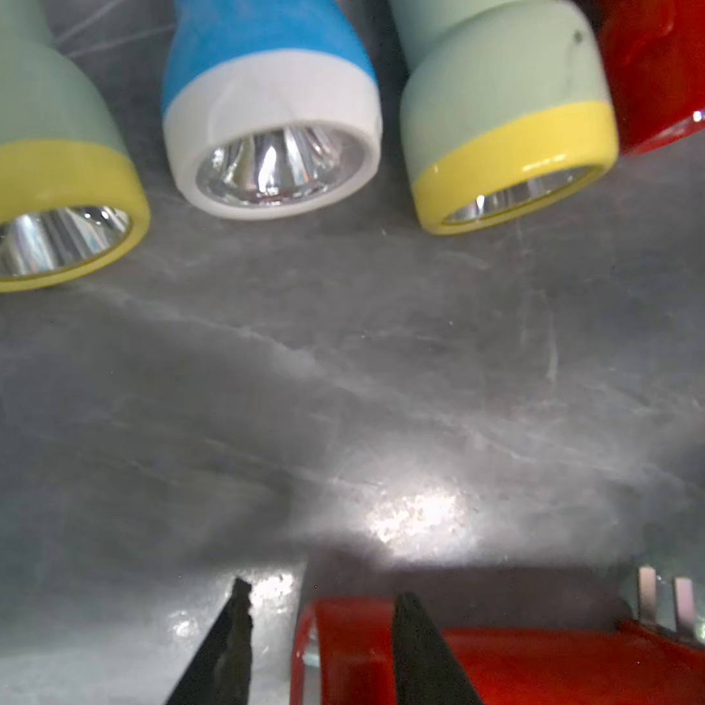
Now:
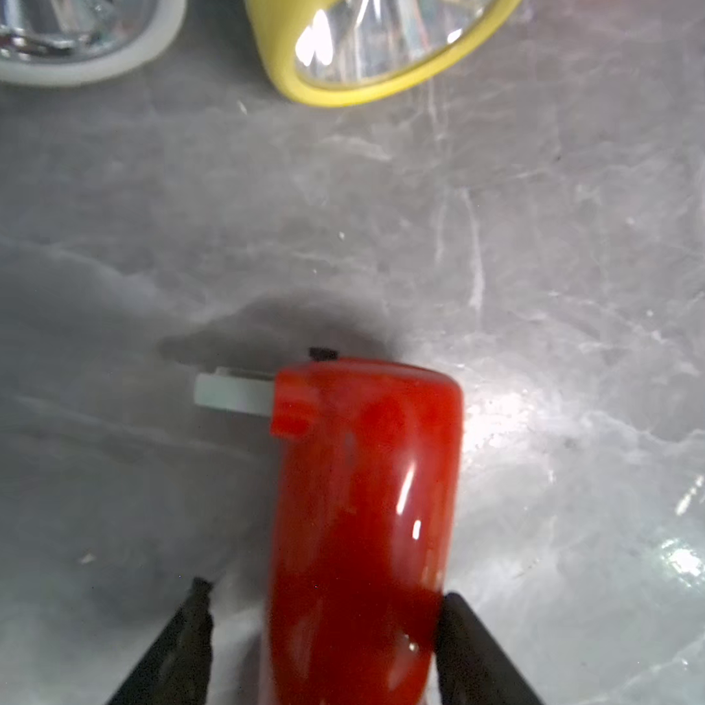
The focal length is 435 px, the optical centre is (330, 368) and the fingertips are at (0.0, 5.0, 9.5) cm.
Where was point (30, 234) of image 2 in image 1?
[228, 319]
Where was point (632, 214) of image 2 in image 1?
[671, 309]
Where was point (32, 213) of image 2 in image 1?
[230, 304]
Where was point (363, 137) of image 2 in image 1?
[468, 252]
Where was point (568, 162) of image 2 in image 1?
[621, 271]
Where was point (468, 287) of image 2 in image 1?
[545, 363]
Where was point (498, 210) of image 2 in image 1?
[568, 306]
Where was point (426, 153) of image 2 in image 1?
[515, 264]
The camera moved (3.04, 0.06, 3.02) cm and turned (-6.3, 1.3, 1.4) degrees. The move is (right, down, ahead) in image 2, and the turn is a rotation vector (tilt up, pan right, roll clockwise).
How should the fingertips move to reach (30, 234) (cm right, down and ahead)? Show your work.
Same point in image 1: (228, 319)
Lens distortion: small
Without the rotation = (228, 319) rotated by (6.3, -1.3, -1.4) degrees = (214, 272)
Disparity in x = 214 - 30 = 184 px
Pixels from centre = 214 - 330 = -116 px
Depth = (focal length * move right - pixels from centre * move ahead) / disparity = (435 * 3.04 - (-116) * 3.02) / 184 = (1322.4 - (-350.32)) / 184 = 1672.72 / 184 = 9.1 cm
Right of the camera: about -6.3 cm
Down from the camera: about -2.6 cm
From the fingertips = (right, down, depth) - fingertips = (-6.3, -2.6, 9.1) - (0.0, 5.0, 9.5) = (-6.3, -7.6, -0.4) cm
Between the fingers? no
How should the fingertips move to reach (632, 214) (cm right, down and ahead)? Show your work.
Same point in image 1: (671, 309)
Lens distortion: small, but non-square pixels can throw off triangulation
Depth: about 10.9 cm
Right of the camera: about 7.6 cm
Down from the camera: about -3.6 cm
From the fingertips = (right, down, depth) - fingertips = (7.6, -3.6, 10.9) - (0.0, 5.0, 9.5) = (7.6, -8.6, 1.4) cm
Between the fingers? no
